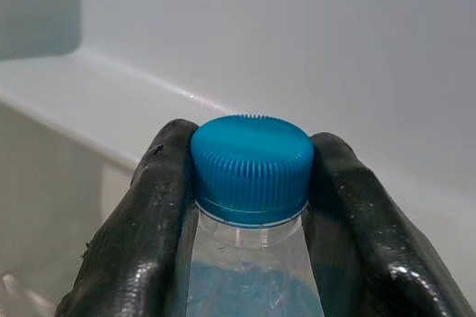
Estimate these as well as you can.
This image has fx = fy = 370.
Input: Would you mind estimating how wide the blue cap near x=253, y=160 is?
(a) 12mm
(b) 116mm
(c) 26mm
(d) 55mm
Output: c
